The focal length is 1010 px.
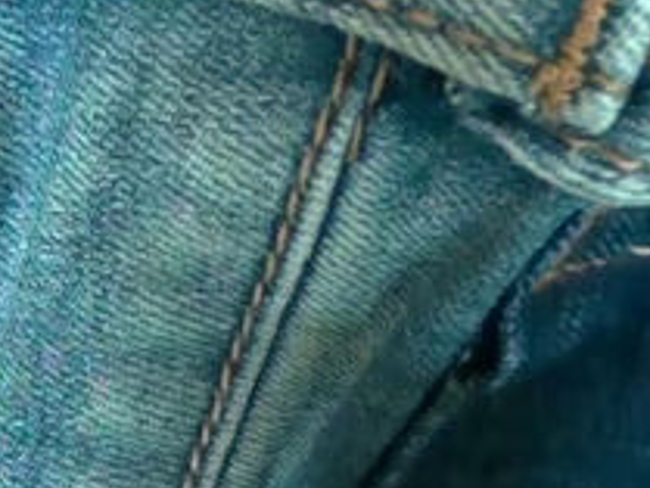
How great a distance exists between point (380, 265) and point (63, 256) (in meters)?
0.03

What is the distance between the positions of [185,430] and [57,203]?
23 millimetres

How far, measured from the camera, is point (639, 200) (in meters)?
0.08

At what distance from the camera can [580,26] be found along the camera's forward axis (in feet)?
0.24

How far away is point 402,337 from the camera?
8.6 centimetres

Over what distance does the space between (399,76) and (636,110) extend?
0.059ft

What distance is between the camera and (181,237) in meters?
0.09

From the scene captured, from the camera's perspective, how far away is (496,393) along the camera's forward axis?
88 millimetres

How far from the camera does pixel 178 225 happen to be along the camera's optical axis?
8.5 centimetres

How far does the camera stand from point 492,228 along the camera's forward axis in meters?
0.08

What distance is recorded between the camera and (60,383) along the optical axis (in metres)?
0.09

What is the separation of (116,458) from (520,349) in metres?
0.04

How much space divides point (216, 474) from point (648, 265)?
41mm

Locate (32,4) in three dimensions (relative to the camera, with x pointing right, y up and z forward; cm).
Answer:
(-2.4, 1.9, 8.2)

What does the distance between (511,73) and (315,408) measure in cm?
3.4

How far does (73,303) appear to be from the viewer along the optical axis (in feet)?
0.29

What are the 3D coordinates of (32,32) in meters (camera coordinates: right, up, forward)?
(-0.024, 0.017, 0.083)

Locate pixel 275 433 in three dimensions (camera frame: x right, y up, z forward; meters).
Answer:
(-0.004, -0.017, 0.089)
